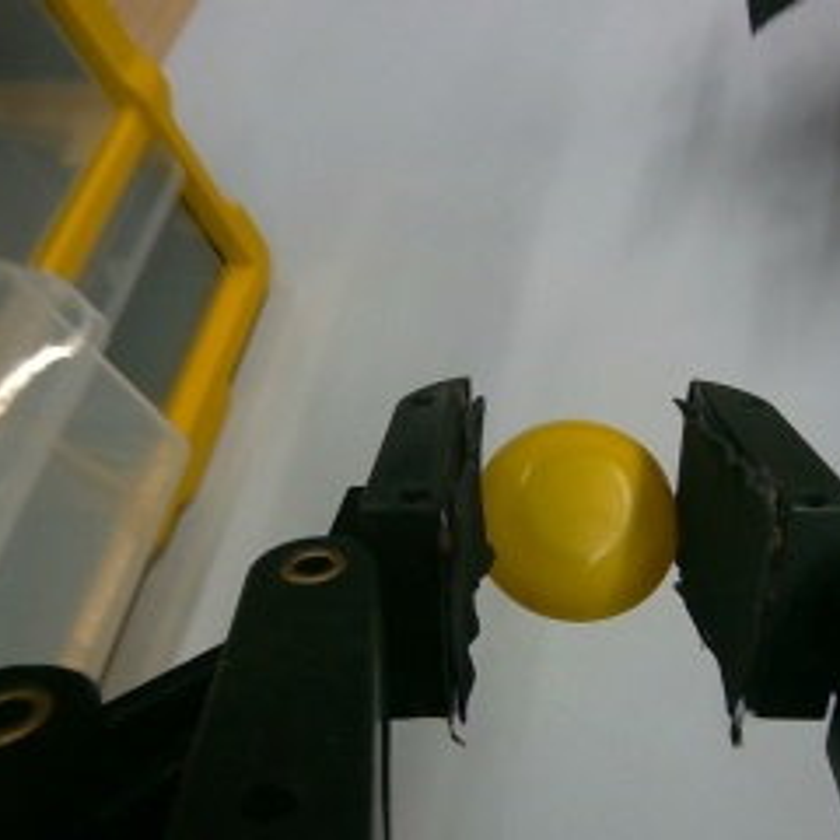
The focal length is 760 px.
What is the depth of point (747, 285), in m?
0.359
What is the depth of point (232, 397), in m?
0.361
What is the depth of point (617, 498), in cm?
8.9
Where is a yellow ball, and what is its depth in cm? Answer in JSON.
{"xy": [575, 495], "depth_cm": 8.9}
